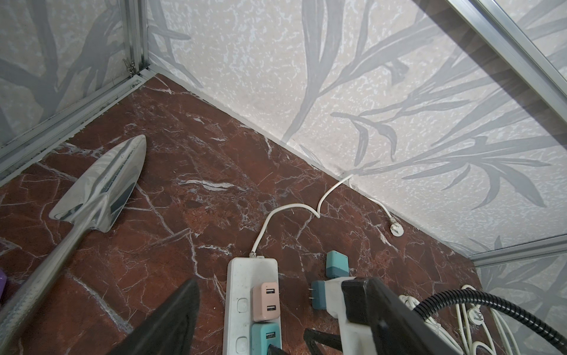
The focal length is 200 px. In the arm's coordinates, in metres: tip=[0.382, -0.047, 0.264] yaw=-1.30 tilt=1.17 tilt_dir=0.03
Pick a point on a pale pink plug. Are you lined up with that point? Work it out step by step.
Pale pink plug: pixel (266, 301)
Spot straight below the gripper: (194, 319)
Error right in the image ≈ 0.073 m
Error up in the image ≈ 0.016 m
Image right, in the arm's axes = (cos(yaw), sin(yaw)) = (cos(-1.30), sin(-1.30)) = (0.267, -0.964)
Image up, in the arm's axes = (-sin(yaw), cos(yaw)) = (0.964, 0.267)
Move = error right · image right + error up · image up = 0.073 · (0.267, -0.964) + 0.016 · (0.964, 0.267) = (0.035, -0.066) m
Target = tip + move = (0.382, -0.047) + (0.035, -0.066) = (0.417, -0.113) m
Length of the move = √(0.035² + (-0.066)²) = 0.075 m
Lined up (within 0.02 m)? 0.075 ≥ 0.02, so no
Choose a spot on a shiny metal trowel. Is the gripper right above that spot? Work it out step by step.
Shiny metal trowel: pixel (101, 184)
Spot straight below the gripper: (194, 319)
Error right in the image ≈ -0.168 m
Error up in the image ≈ 0.147 m
Image right, in the arm's axes = (cos(yaw), sin(yaw)) = (cos(-1.30), sin(-1.30)) = (0.267, -0.964)
Image up, in the arm's axes = (-sin(yaw), cos(yaw)) = (0.964, 0.267)
Move = error right · image right + error up · image up = -0.168 · (0.267, -0.964) + 0.147 · (0.964, 0.267) = (0.097, 0.201) m
Target = tip + move = (0.382, -0.047) + (0.097, 0.201) = (0.479, 0.154) m
Length of the move = √(0.097² + 0.201²) = 0.223 m
Lined up (within 0.02 m)? 0.223 ≥ 0.02, so no
